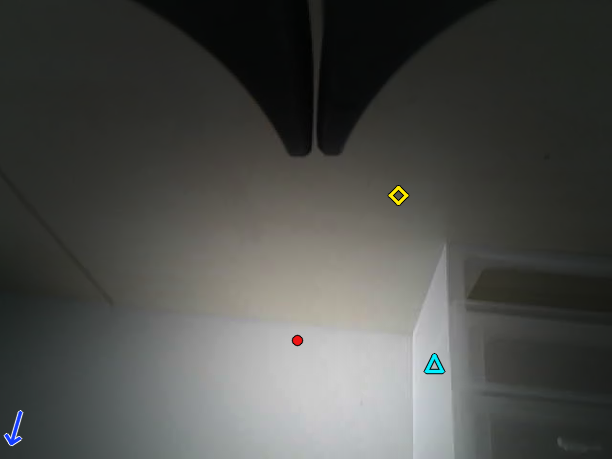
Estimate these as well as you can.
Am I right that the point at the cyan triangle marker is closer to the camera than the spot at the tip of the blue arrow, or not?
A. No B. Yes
B. Yes
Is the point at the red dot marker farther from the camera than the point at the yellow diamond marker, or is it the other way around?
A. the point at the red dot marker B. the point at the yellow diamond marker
A. the point at the red dot marker
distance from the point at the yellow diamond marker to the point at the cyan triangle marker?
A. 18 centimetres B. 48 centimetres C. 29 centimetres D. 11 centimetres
A. 18 centimetres
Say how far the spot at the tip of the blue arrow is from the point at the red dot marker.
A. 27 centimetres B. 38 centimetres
B. 38 centimetres
